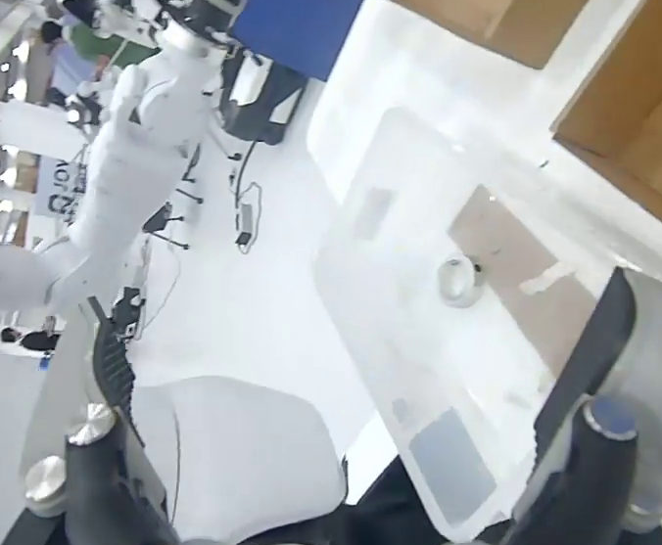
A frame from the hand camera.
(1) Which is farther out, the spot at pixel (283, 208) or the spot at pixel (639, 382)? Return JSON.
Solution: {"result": "spot at pixel (283, 208)"}
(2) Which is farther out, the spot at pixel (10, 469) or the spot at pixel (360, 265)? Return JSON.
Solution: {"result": "spot at pixel (360, 265)"}
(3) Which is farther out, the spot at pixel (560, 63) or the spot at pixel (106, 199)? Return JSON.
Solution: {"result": "spot at pixel (106, 199)"}
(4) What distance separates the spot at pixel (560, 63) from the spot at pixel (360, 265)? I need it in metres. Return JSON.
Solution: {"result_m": 0.261}
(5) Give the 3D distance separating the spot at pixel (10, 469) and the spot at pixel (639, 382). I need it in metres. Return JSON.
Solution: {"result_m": 0.413}
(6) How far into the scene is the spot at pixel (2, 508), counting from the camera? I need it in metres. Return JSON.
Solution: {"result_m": 0.323}
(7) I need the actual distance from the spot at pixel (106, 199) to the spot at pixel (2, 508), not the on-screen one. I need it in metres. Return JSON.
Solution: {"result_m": 0.383}
